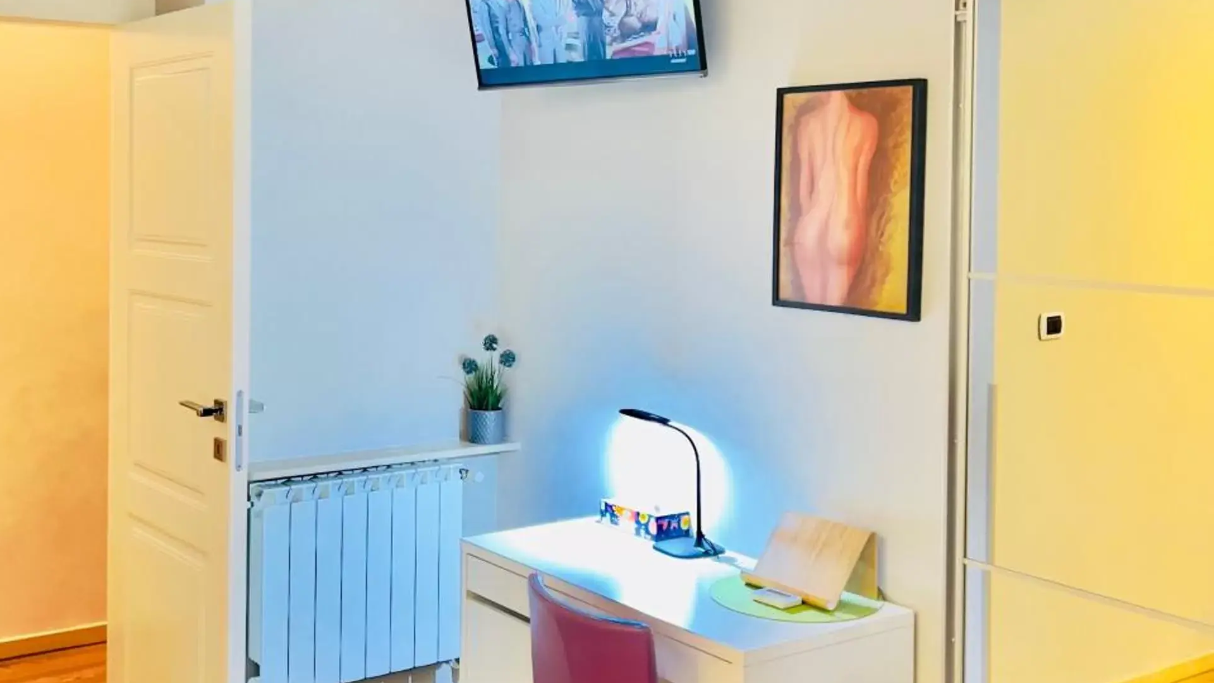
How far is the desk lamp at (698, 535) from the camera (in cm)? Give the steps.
Endpoints: (652, 412), (691, 559)
Physical size ≈ 35.4 cm
Size in the image = √((691 − 652)² + (559 − 412)²) = 152 px
Focal length ≈ 1390 px
Distance from the camera = focal length × physical size ÷ size in the image = 1390 × 35.4 ÷ 152 = 323.7 cm
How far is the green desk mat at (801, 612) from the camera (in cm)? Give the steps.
Endpoints: (710, 587), (877, 613)
Physical size ≈ 34.6 cm
Size in the image = √((877 − 710)² + (613 − 587)²) = 169 px
Distance from the camera = focal length × physical size ÷ size in the image = 1390 × 34.6 ÷ 169 = 284.6 cm
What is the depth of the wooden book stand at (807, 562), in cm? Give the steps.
Endpoints: (744, 580), (871, 532)
Physical size ≈ 28.6 cm
Size in the image = √((871 − 744)² + (580 − 532)²) = 136 px
Distance from the camera = focal length × physical size ÷ size in the image = 1390 × 28.6 ÷ 136 = 292.3 cm
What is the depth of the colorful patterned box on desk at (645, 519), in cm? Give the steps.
Endpoints: (599, 516), (691, 530)
Physical size ≈ 22.2 cm
Size in the image = √((691 − 599)² + (530 − 516)²) = 93 px
Distance from the camera = focal length × physical size ÷ size in the image = 1390 × 22.2 ÷ 93 = 331.8 cm
